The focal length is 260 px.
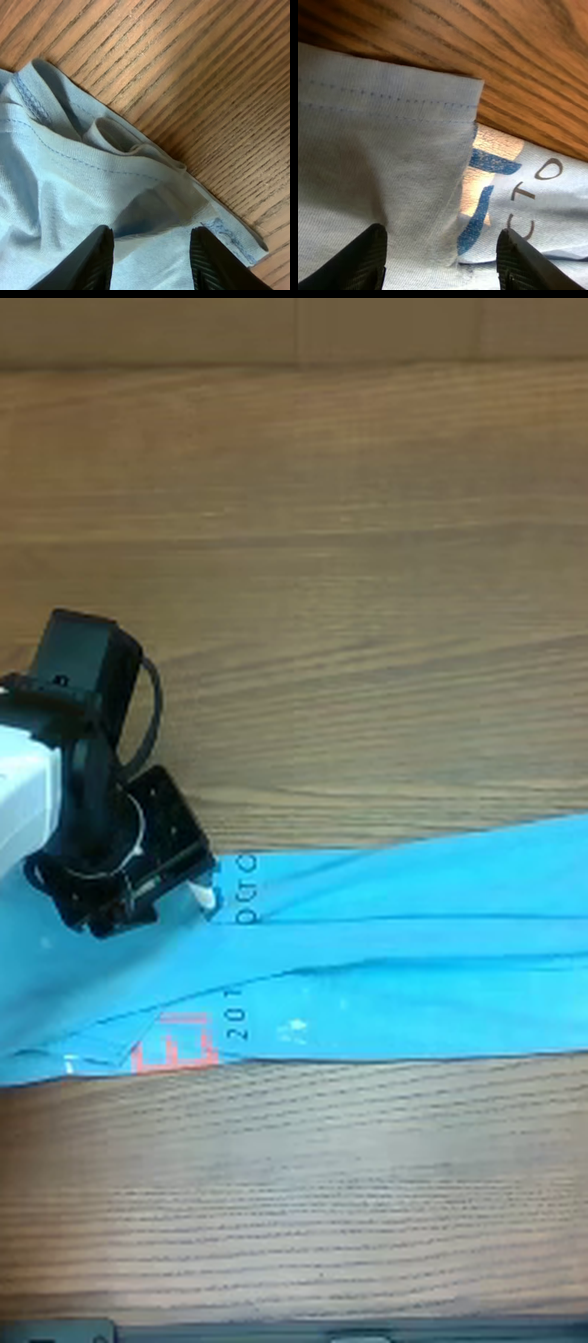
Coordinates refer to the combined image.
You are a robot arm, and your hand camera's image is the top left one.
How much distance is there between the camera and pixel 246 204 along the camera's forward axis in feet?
0.484

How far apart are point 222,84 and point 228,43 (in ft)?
0.062

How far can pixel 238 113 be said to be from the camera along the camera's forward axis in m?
0.131

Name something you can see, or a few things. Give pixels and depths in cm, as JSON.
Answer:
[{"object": "bunched hem", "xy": [16, 185], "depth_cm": 13.7}]

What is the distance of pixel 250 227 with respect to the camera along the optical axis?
5.99 inches

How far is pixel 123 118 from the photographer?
0.458 feet

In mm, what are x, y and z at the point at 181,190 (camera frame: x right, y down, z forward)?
(20, 24, 140)

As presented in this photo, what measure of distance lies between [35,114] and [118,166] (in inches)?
1.89

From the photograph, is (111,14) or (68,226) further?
(68,226)

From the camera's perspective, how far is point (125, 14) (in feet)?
0.402

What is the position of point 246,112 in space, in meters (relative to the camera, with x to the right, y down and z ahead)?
(0.052, -0.016, 0.130)

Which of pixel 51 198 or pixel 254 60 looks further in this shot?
pixel 51 198

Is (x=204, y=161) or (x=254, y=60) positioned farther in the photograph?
(x=204, y=161)

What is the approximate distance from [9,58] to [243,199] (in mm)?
148

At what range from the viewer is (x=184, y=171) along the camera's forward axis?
14.2 cm

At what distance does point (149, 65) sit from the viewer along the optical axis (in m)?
0.129

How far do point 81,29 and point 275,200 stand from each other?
0.138 metres

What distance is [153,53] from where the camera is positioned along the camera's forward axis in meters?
0.127
